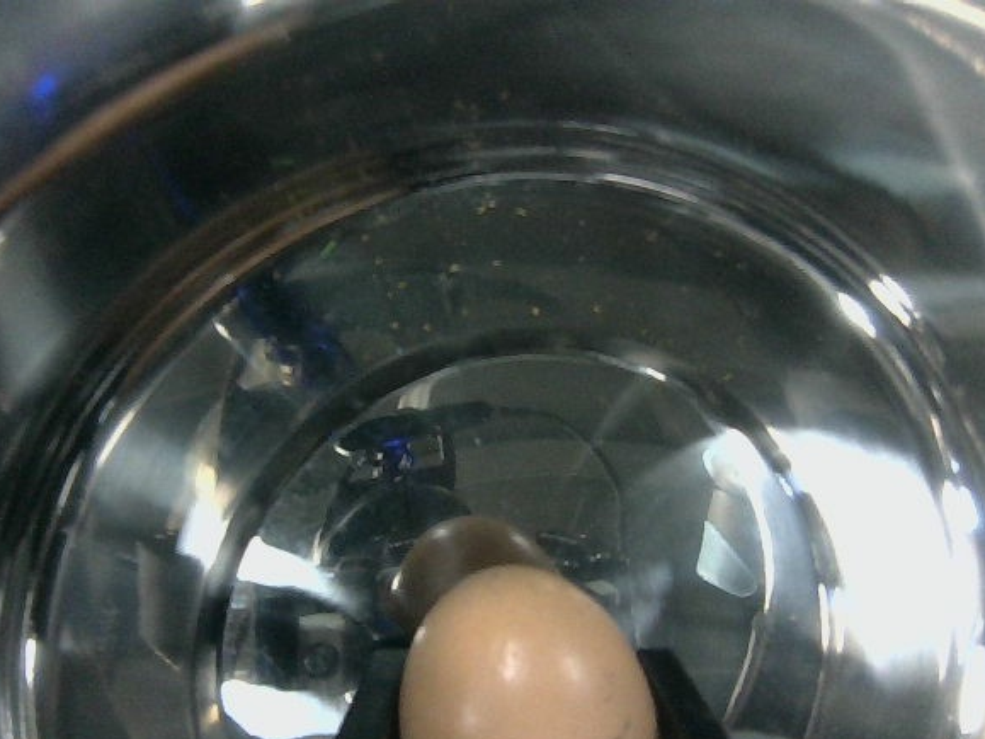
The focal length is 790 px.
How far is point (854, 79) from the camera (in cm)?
12.5
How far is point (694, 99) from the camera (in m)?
0.137
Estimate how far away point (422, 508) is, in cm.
22.4
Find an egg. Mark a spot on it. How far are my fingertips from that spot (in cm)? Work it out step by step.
Where the fingertips would meet: pixel (519, 694), depth ≈ 16.0 cm
Egg: pixel (528, 707), depth ≈ 13.6 cm
Ahead = object depth - fingertip depth = 13.6 - 16.0 = -2.4 cm
Right of the fingertips ≈ 0.0 cm
Down from the fingertips ≈ -0.7 cm
Straight-line distance = √(ahead² + right² + down²) = √((-2.4)² + 0.0² + (-0.7)²) = 2.5 cm
